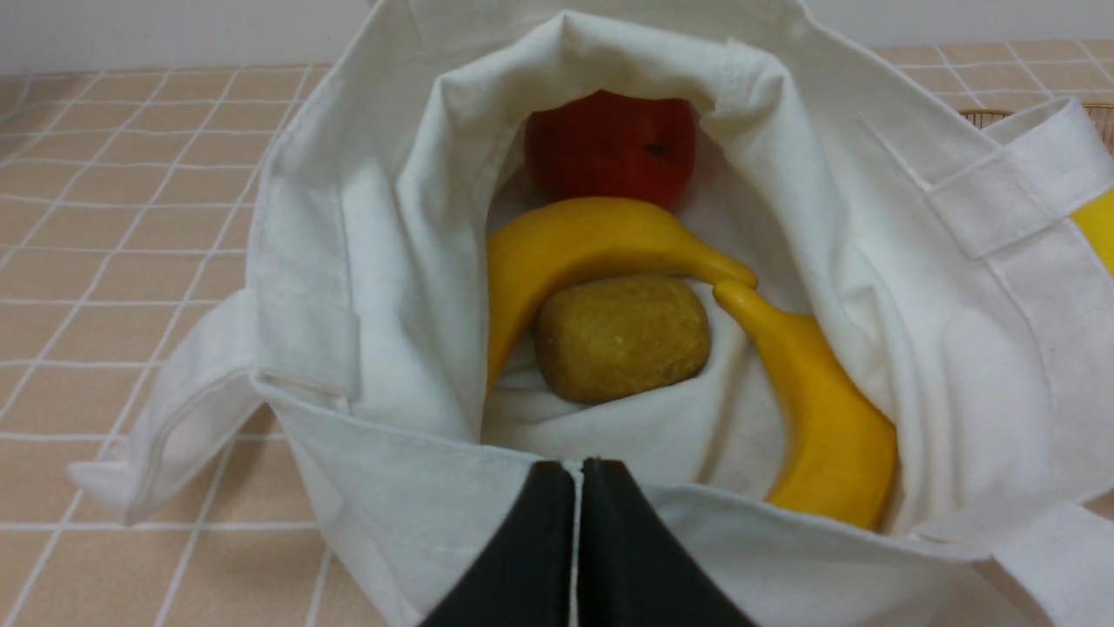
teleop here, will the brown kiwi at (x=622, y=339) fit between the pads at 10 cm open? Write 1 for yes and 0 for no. 1
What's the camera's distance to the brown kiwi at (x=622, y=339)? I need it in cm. 29.1 cm
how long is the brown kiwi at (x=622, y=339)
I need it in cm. 6.8 cm
